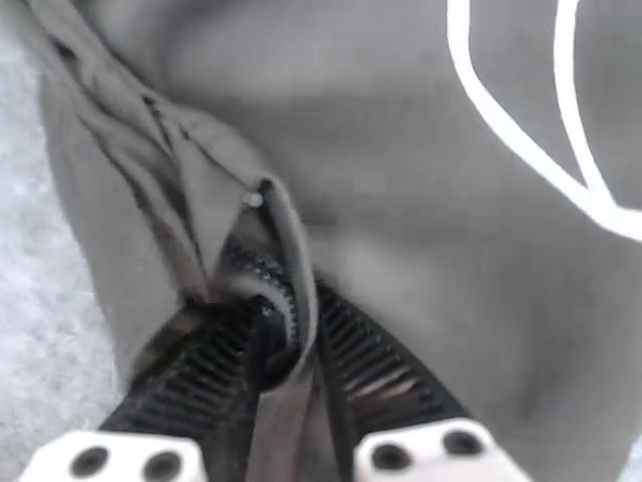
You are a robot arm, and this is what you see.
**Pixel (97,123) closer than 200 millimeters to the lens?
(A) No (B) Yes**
B

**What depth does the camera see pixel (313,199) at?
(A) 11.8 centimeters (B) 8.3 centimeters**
A

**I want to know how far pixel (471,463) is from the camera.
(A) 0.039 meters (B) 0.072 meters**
B

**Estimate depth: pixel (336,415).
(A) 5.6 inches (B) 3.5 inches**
B

